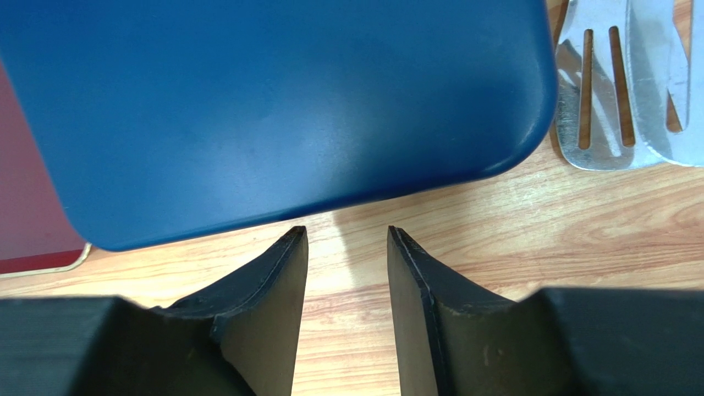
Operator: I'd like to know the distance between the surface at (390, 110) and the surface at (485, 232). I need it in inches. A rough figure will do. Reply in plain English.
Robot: A string stretched from the surface at (390, 110) to the surface at (485, 232) would measure 3 inches.
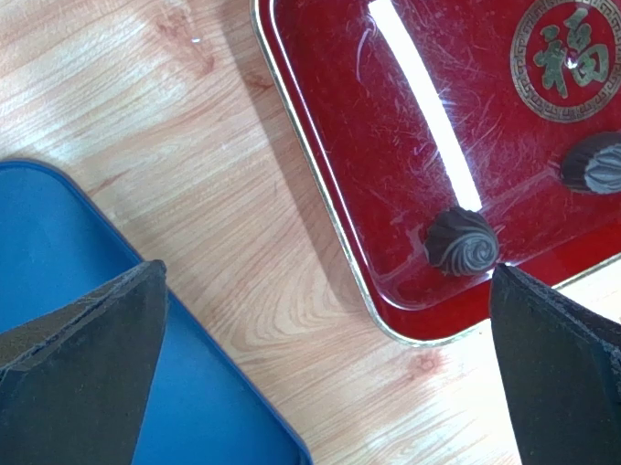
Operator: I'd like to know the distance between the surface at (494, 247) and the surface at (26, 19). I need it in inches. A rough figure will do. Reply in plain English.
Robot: A string stretched from the surface at (494, 247) to the surface at (26, 19) would measure 8 inches.
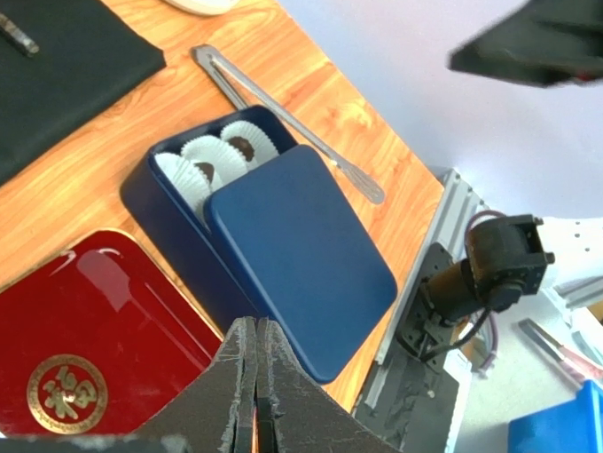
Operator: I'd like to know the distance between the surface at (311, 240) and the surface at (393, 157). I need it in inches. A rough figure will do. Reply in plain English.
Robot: A string stretched from the surface at (311, 240) to the surface at (393, 157) would measure 14 inches.
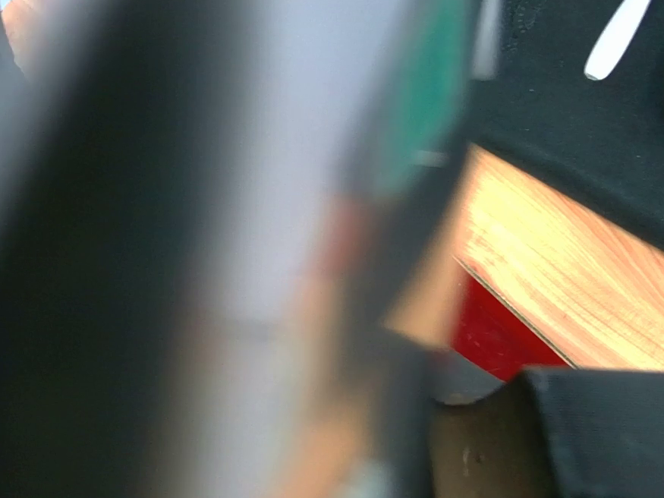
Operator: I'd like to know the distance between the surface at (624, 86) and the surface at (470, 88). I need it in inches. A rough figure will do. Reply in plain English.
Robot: A string stretched from the surface at (624, 86) to the surface at (470, 88) would measure 3 inches.
